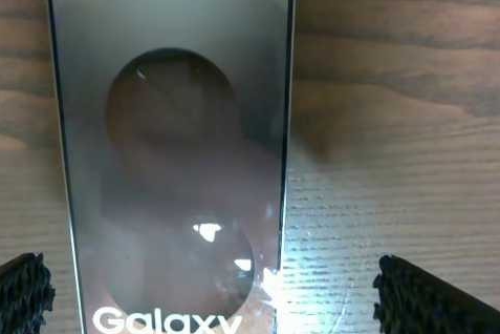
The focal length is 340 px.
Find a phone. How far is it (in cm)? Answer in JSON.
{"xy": [172, 33], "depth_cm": 11.5}
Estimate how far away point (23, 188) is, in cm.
12.7
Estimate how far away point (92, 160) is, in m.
0.122
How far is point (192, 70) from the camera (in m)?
0.115
